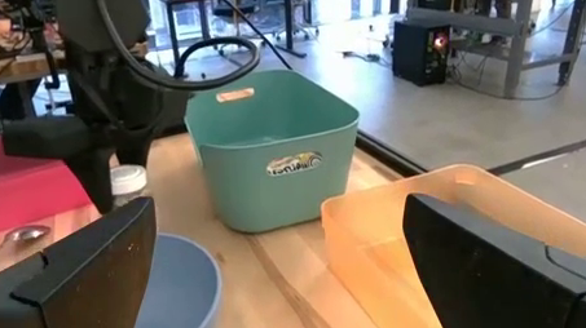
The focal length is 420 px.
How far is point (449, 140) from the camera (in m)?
2.637
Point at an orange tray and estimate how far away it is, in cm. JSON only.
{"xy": [379, 283], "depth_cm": 32.3}
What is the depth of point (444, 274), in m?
0.090
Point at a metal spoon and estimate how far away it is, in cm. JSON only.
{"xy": [23, 234], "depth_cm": 50.1}
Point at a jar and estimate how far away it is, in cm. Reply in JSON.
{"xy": [127, 174], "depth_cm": 40.6}
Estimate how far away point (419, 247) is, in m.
0.100
